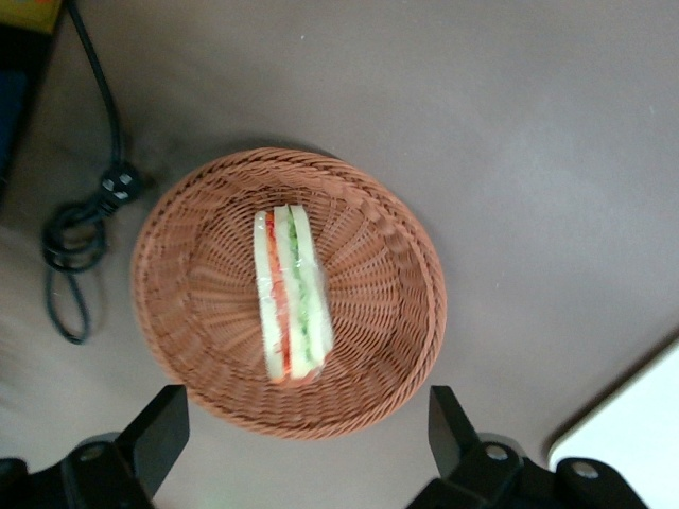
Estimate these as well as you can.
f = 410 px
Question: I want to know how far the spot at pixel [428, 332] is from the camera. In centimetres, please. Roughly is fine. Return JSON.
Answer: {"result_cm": 37}

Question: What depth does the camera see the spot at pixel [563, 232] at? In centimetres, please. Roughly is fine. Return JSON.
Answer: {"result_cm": 38}

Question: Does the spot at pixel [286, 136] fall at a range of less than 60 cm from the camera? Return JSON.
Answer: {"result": true}

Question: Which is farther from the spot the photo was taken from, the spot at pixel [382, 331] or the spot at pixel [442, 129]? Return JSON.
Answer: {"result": "spot at pixel [382, 331]"}

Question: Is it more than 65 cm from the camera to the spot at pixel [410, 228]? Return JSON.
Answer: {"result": false}

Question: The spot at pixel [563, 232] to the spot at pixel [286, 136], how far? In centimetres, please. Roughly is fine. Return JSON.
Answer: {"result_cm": 27}

